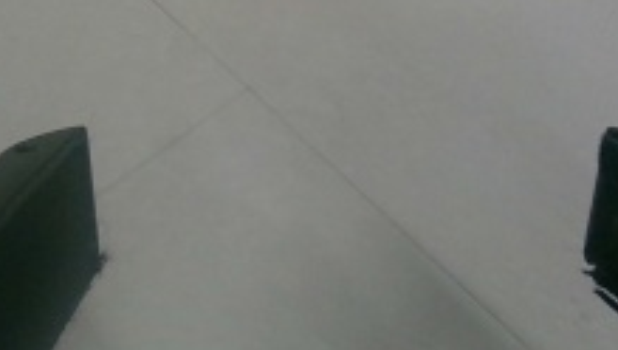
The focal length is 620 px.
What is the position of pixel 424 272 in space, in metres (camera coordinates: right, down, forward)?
(0.027, 0.023, 0.147)

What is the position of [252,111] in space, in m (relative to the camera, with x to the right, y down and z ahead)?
(-0.015, -0.017, 0.165)

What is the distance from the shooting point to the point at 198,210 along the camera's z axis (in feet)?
0.495

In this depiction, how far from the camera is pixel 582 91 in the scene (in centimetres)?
17.4

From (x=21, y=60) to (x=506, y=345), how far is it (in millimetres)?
145

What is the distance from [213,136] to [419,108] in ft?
0.186

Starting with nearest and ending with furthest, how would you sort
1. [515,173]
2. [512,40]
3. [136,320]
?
[136,320]
[515,173]
[512,40]

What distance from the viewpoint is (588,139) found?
167 mm

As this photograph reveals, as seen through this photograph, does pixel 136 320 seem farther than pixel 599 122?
No

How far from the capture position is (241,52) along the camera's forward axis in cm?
17.4

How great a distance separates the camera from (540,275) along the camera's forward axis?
14.9 centimetres

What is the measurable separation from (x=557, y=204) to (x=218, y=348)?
0.296ft

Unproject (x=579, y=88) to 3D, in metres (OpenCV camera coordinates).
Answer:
(0.077, -0.025, 0.175)

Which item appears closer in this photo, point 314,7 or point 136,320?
point 136,320

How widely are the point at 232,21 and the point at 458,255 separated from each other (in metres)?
0.092

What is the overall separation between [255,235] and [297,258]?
1.2 centimetres

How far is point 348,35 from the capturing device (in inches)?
7.06

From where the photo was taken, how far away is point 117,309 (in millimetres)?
139

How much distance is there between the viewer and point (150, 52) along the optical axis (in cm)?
17.2

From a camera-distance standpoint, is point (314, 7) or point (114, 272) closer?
point (114, 272)

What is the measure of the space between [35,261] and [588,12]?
17.6cm

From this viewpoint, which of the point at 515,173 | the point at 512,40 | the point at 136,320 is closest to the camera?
the point at 136,320

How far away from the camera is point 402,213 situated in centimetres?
15.4
